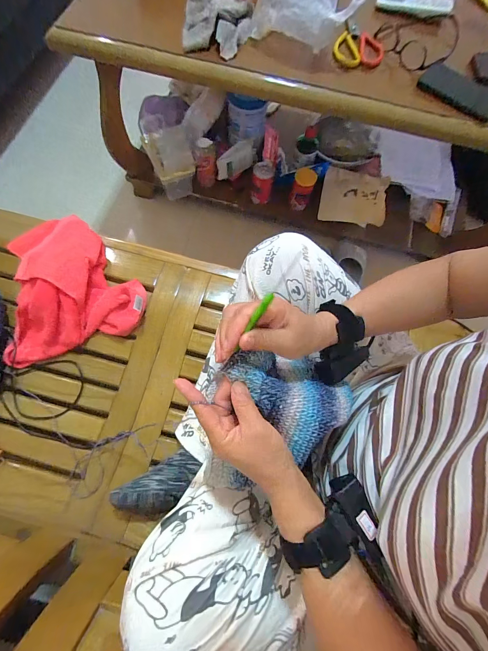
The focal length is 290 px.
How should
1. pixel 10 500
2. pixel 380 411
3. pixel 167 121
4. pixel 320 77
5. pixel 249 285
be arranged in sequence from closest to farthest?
pixel 380 411, pixel 249 285, pixel 10 500, pixel 320 77, pixel 167 121

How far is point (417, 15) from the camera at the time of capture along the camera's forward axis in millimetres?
667

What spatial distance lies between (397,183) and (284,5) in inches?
23.68

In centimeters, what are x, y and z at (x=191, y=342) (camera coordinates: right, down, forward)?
(-10.6, 3.4, 59.2)

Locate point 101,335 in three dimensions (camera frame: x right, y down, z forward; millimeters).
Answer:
(-285, 21, 588)

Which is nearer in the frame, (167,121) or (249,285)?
(249,285)

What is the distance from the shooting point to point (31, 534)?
438 mm

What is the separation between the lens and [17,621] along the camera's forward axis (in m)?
0.329

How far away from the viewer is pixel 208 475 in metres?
0.383

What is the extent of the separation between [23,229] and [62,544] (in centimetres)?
63.1

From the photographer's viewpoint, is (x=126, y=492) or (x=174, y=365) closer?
(x=126, y=492)

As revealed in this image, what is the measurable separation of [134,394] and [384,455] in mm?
449

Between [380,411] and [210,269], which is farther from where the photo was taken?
[210,269]

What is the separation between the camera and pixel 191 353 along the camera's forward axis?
59.4cm

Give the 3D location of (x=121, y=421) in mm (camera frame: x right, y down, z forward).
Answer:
(-234, 182, 558)

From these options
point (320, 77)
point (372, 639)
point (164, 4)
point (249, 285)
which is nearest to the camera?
point (372, 639)

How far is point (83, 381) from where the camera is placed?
0.574m

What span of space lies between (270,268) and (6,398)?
1.798ft

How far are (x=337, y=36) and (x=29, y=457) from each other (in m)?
0.987

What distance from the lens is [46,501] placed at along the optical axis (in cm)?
49.0

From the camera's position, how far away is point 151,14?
73.6 cm

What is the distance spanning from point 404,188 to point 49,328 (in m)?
1.080

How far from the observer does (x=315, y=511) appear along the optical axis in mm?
278
